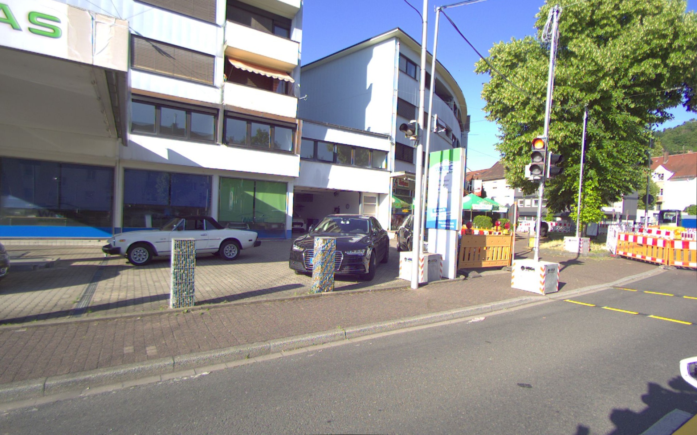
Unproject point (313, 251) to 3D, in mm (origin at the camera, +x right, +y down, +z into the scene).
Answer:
(-691, 548, 6521)

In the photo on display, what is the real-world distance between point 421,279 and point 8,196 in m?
14.7

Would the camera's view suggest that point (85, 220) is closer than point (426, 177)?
No

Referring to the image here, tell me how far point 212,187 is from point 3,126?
23.1ft

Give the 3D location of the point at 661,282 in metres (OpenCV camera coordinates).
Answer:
(7.88, 1.54, 9.08)

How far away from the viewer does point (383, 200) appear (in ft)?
71.2

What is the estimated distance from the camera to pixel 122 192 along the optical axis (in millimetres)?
14483

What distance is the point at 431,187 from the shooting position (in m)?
9.10

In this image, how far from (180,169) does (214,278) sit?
32.4 feet

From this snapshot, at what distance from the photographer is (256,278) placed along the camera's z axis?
752cm

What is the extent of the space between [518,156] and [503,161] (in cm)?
73

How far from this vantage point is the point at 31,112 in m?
10.4

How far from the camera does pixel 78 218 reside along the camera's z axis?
45.1ft

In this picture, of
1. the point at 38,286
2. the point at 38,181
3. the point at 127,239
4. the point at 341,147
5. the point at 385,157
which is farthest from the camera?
the point at 341,147

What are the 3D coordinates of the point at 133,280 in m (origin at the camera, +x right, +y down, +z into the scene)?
(-4.14, 1.10, 6.81)

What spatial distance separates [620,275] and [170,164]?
16738 millimetres

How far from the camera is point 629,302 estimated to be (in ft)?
21.8

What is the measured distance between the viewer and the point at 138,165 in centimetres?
1470

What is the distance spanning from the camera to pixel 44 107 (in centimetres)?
982

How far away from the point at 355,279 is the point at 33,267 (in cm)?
743

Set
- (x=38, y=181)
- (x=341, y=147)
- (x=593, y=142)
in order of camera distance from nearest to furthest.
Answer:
1. (x=38, y=181)
2. (x=593, y=142)
3. (x=341, y=147)

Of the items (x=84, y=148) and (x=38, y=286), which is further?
(x=84, y=148)

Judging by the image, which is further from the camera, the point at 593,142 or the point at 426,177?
the point at 593,142
